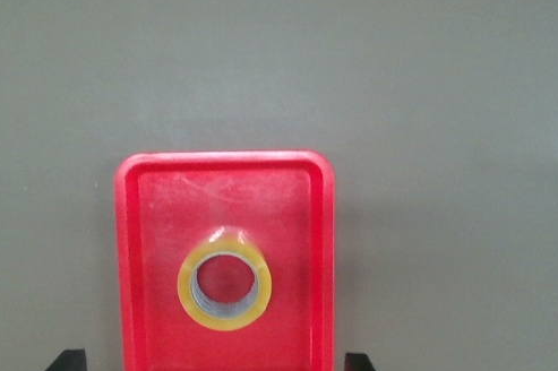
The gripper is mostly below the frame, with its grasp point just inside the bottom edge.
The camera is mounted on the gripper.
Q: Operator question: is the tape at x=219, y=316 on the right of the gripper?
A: no
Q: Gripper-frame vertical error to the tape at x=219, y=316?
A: 0.117 m down
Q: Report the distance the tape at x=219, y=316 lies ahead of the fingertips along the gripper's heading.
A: approximately 0.354 m
